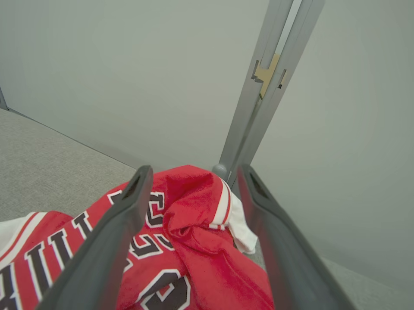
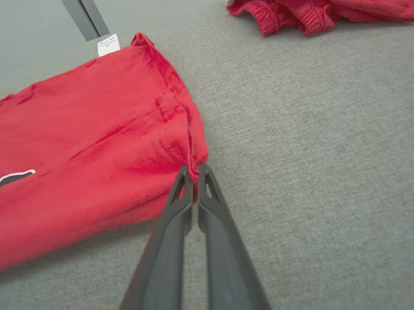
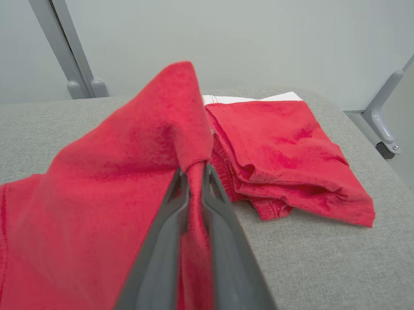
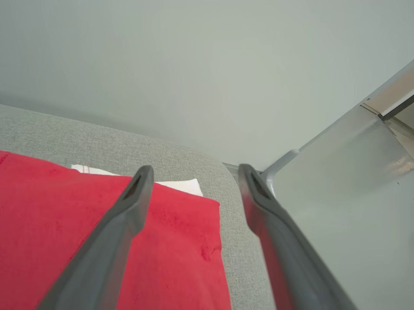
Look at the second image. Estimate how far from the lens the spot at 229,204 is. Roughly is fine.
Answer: 14 centimeters.
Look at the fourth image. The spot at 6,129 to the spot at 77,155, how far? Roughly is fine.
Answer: 8 centimeters.
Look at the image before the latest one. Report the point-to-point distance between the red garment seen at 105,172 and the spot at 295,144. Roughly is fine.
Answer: 20 centimeters.
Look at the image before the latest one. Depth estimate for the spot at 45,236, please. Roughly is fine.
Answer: 14 centimeters.
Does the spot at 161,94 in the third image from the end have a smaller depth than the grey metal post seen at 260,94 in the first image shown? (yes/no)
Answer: Yes.
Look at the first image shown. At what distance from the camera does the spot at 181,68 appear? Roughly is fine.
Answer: 47 centimeters.
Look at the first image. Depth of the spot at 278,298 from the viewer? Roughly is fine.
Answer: 7 centimeters.
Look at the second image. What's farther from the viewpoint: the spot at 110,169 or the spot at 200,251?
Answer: The spot at 110,169.
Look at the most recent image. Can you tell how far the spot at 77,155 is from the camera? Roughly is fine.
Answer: 23 centimeters.
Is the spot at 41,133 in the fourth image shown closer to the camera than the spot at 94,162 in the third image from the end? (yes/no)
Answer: No.
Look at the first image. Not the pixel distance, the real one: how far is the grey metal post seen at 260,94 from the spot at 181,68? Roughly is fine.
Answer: 18 centimeters.
